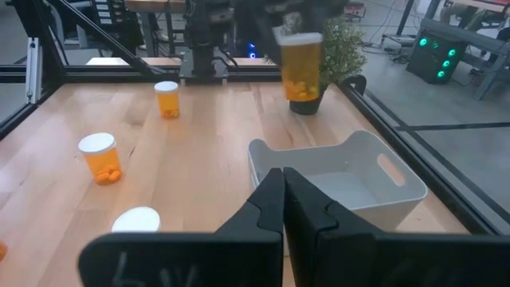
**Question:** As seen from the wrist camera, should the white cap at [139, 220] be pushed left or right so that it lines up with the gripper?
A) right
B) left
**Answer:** A) right

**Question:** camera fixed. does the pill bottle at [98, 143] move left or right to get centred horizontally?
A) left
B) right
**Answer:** B) right

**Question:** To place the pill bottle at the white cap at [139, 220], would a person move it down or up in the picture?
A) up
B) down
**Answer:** B) down

